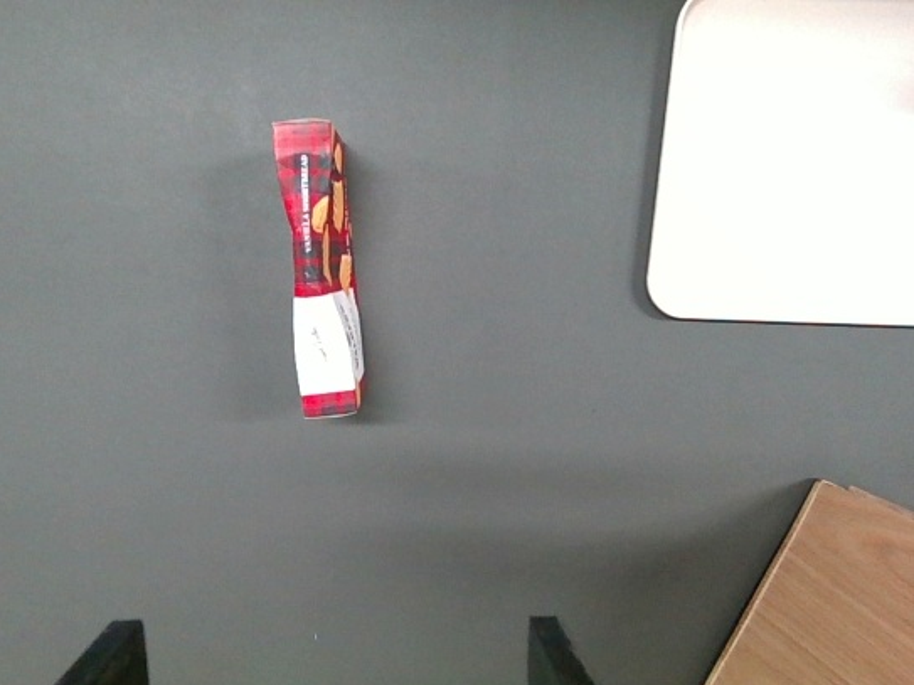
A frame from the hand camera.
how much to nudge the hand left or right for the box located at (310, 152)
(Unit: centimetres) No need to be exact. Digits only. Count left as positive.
3
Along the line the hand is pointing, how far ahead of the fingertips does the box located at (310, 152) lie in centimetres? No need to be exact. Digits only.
31
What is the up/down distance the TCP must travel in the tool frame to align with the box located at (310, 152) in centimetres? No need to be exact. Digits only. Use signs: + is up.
18
